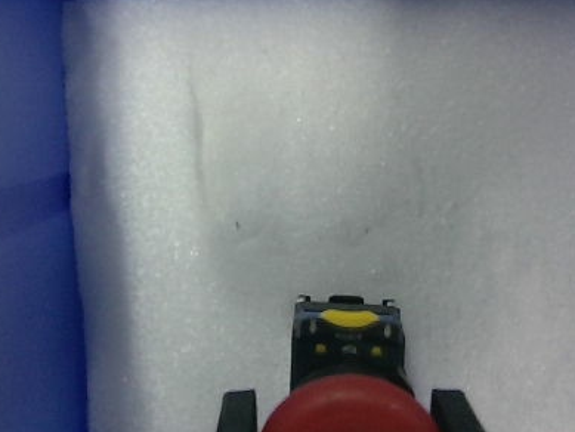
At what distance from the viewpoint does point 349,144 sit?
0.667 ft

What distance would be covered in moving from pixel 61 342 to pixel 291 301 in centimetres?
6.9

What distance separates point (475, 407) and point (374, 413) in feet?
0.29

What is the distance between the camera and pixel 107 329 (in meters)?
0.21

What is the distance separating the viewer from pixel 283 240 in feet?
0.68

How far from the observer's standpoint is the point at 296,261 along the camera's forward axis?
0.21 metres

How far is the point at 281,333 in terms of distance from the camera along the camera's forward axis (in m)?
0.21

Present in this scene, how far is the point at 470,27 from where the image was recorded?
20.0 cm

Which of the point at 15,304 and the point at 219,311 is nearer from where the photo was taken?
the point at 15,304

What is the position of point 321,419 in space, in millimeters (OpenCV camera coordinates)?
(7, 41, 141)

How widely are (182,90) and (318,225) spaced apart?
0.06 m

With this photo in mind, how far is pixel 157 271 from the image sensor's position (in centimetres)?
20.8

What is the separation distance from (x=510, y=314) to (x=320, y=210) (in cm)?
6.7

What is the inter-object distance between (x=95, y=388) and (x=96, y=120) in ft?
0.27

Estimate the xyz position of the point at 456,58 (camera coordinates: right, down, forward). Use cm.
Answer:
(5.0, -4.7, 20.0)

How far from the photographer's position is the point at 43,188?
0.625 feet

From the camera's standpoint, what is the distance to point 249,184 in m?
0.20

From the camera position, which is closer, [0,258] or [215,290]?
[0,258]

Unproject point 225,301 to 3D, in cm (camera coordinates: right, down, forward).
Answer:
(-1.9, 2.6, 21.0)

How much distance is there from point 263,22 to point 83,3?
54mm

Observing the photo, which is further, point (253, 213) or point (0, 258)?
point (253, 213)
